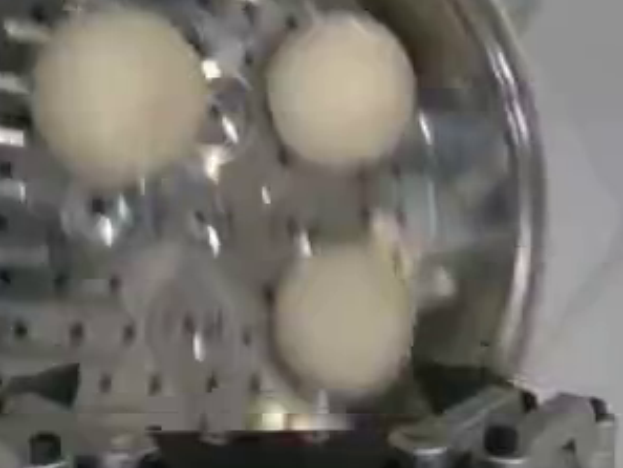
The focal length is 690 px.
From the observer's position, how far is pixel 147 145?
0.270m

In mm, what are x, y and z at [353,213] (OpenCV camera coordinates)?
(21, -11, 369)

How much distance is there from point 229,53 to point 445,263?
16.0 centimetres

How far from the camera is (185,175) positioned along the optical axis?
32.1cm

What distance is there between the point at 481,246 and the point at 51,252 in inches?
8.38

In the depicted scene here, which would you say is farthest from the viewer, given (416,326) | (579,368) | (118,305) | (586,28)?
(586,28)

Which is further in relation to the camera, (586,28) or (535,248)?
(586,28)

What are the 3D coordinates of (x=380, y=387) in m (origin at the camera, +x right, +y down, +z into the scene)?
(0.032, 0.074, 0.345)

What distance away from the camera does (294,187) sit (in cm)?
35.1

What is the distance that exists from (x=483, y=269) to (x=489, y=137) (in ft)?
0.219

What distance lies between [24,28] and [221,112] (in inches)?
3.90

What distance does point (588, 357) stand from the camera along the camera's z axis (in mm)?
628

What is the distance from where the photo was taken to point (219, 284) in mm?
333

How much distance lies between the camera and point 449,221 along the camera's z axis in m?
0.382

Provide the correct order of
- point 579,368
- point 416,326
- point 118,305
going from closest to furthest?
point 118,305, point 416,326, point 579,368

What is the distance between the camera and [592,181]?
69.4 centimetres

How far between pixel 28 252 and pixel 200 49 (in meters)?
0.125

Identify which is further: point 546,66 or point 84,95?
point 546,66

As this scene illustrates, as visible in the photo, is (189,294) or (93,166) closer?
(93,166)

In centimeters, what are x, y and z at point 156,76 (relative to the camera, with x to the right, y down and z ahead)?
(-6.2, -6.2, 26.3)

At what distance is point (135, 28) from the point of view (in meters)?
0.261

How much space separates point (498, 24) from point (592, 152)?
1.375 ft

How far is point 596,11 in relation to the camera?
695mm
